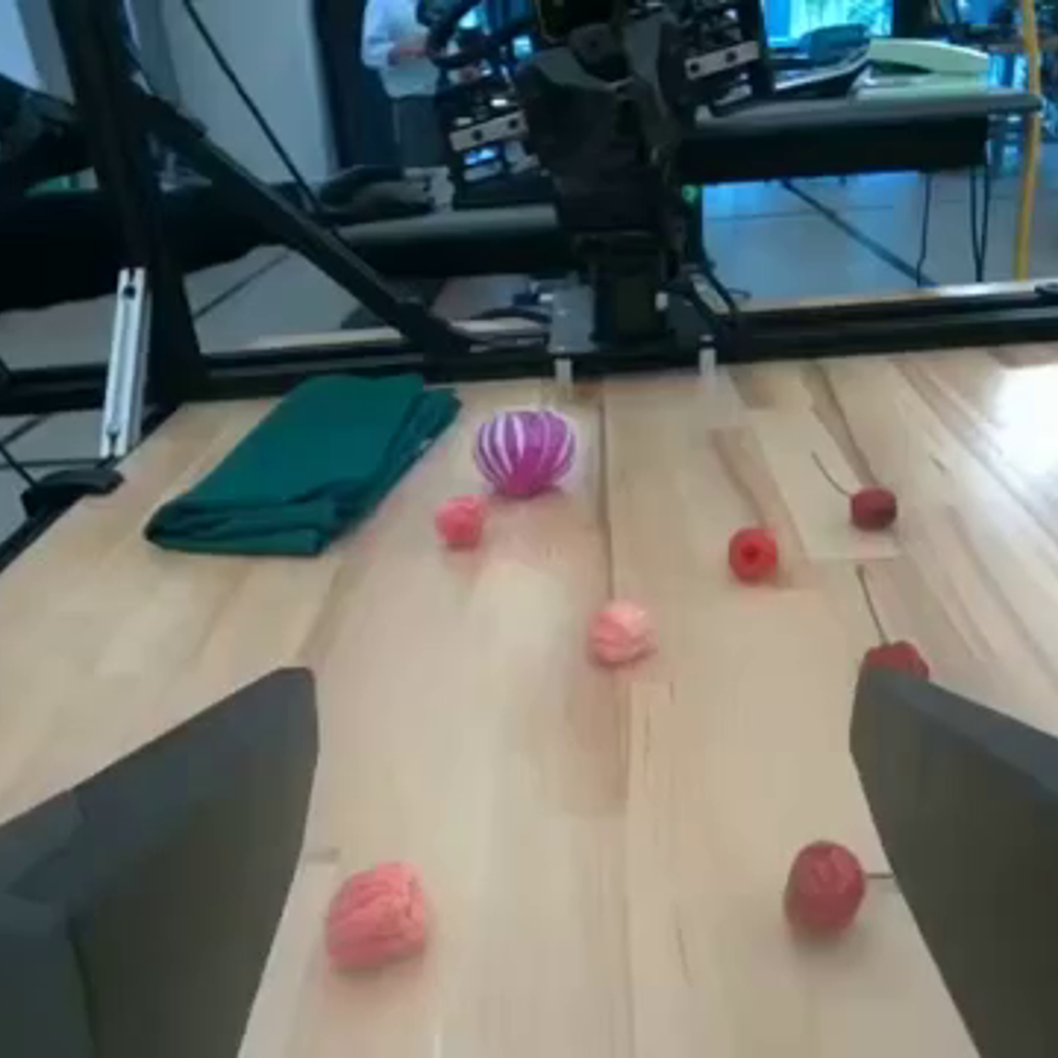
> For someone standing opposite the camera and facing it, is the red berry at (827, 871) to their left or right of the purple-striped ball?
left
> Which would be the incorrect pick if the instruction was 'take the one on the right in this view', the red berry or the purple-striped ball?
the purple-striped ball
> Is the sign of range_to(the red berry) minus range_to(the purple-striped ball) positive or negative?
negative
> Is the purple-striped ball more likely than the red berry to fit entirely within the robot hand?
no
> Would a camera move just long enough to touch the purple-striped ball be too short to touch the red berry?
no
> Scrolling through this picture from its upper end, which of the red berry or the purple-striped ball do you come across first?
the purple-striped ball
